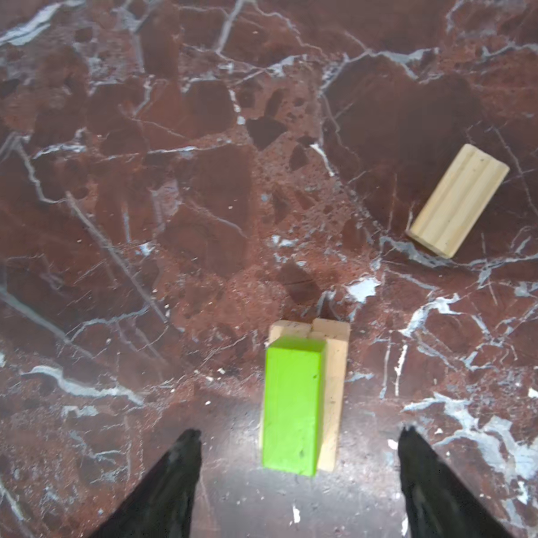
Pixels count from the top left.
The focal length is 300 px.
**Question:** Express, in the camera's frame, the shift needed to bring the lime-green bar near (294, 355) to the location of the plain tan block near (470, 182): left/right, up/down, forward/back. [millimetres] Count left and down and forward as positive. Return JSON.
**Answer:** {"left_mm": -107, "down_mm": -92, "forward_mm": 26}

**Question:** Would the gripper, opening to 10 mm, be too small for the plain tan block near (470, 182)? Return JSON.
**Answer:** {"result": true}

